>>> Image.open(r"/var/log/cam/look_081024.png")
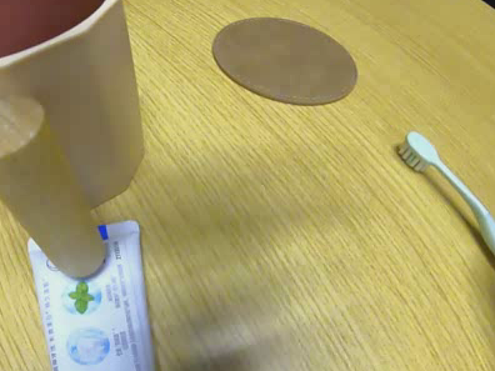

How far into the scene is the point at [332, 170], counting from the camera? 20.1 centimetres
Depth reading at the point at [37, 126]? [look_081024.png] 7.4 centimetres
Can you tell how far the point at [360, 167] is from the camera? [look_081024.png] 20.6 centimetres
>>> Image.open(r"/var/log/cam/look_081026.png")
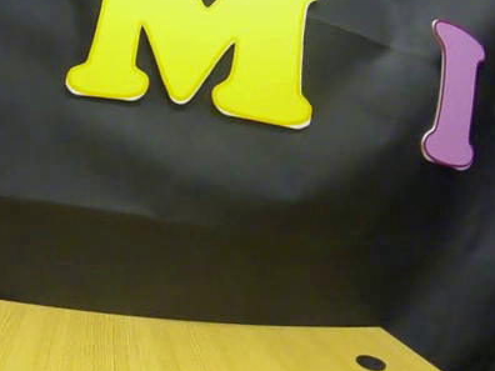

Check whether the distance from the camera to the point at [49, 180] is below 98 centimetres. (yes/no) yes
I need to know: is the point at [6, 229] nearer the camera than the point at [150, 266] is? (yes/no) yes
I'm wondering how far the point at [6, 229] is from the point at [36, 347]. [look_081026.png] 19.2 centimetres
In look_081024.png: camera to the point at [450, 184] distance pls 19.8 centimetres
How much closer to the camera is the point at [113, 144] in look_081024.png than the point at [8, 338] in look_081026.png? 20.8 centimetres
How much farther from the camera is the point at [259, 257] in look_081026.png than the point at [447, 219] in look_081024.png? 37.1 centimetres
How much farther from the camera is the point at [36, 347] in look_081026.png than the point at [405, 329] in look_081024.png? 18.1 centimetres
